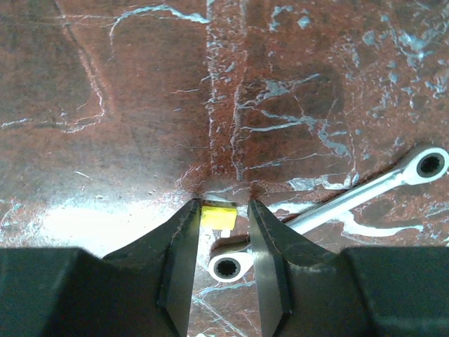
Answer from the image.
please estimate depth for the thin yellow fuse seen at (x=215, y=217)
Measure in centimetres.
about 14.9cm

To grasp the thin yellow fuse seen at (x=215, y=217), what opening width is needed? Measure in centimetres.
about 1.2cm

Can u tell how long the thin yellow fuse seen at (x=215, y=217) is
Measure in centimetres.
about 1.8cm

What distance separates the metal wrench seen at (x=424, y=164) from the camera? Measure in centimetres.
about 13.5cm

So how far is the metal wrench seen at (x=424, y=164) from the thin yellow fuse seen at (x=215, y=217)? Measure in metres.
about 0.109m

